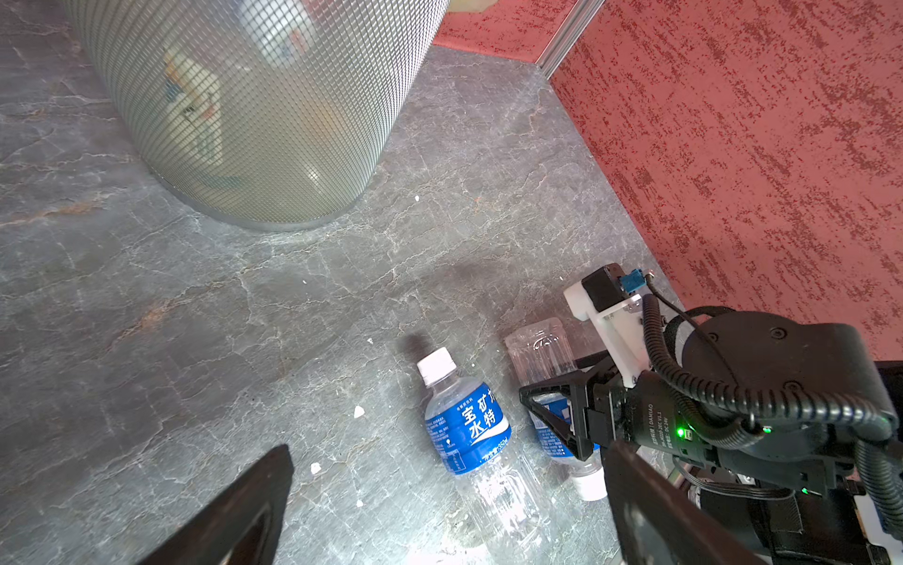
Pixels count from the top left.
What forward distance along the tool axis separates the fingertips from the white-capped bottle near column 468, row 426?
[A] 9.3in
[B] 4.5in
[B]
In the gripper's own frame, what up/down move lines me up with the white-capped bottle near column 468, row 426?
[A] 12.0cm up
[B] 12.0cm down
[B]
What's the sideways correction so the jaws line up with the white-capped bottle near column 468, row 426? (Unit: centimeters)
1.8cm right
